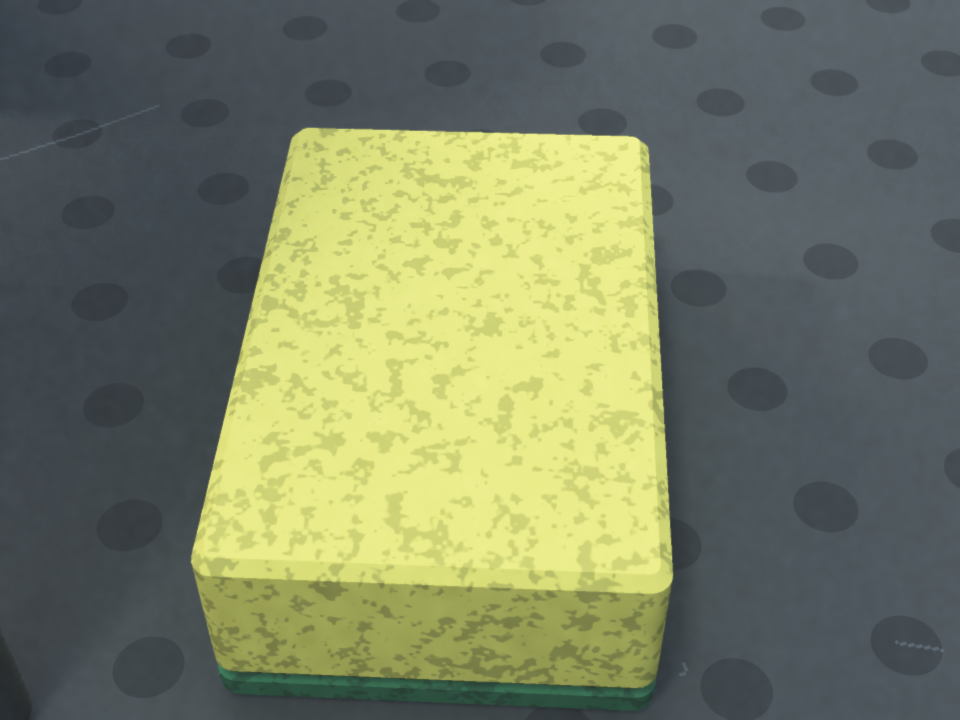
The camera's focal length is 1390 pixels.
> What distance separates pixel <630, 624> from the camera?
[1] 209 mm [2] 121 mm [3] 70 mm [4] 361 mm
1
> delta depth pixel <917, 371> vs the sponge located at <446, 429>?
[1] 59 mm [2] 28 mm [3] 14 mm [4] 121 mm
1
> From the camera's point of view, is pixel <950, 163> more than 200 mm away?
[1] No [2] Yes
2
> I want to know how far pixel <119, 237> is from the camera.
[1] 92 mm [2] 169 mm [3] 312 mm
3
